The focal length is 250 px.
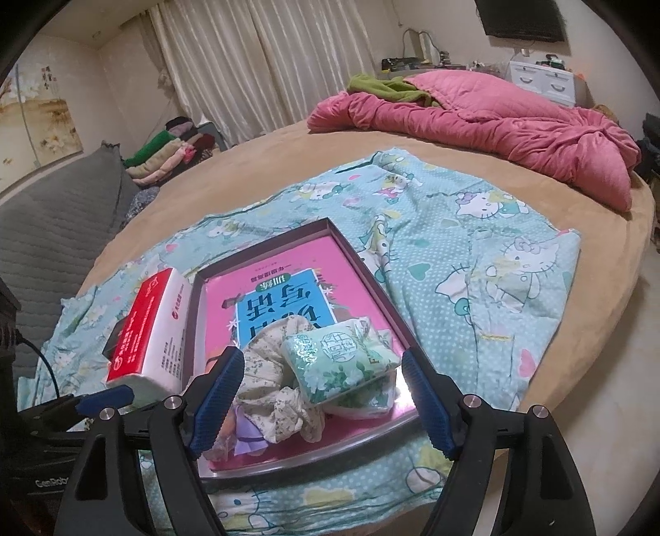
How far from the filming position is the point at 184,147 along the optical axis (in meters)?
1.529

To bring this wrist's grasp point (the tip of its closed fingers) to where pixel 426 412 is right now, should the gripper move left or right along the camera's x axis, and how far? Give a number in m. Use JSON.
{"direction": "right", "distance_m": 0.037}

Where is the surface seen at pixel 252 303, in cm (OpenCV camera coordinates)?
(-9.6, 2.8, 32.4)

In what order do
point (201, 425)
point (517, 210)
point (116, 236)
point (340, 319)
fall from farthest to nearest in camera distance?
point (116, 236), point (517, 210), point (340, 319), point (201, 425)

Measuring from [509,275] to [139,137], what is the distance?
121.08 inches

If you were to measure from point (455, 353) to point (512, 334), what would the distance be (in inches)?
2.43

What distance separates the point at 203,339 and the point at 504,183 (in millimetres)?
573

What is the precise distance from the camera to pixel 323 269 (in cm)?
33.7

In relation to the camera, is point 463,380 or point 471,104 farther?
point 471,104

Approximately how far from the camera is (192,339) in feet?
0.920

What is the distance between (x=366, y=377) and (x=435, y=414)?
0.093 meters

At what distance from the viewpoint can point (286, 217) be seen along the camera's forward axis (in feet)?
1.601

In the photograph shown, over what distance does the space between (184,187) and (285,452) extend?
1277mm

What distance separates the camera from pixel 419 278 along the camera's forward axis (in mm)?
276

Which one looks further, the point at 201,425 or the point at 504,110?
the point at 504,110

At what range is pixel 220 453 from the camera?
0.160 meters

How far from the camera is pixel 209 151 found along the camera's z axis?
1814 mm

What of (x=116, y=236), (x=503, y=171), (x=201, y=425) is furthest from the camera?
(x=116, y=236)

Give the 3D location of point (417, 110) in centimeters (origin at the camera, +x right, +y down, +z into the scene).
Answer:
(29.1, -54.4, 63.3)

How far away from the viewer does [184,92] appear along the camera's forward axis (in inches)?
70.22

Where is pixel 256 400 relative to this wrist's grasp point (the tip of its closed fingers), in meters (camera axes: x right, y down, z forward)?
(-0.052, 0.050, 0.039)

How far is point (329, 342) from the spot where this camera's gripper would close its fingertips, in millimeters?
41

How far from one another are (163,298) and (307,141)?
0.948 m

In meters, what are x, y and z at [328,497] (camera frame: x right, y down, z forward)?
(0.002, 0.167, 0.146)

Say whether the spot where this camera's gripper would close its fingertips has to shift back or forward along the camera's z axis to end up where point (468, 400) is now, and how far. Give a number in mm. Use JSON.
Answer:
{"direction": "back", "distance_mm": 58}

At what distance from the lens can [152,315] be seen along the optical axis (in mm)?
240

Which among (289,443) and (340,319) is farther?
(340,319)
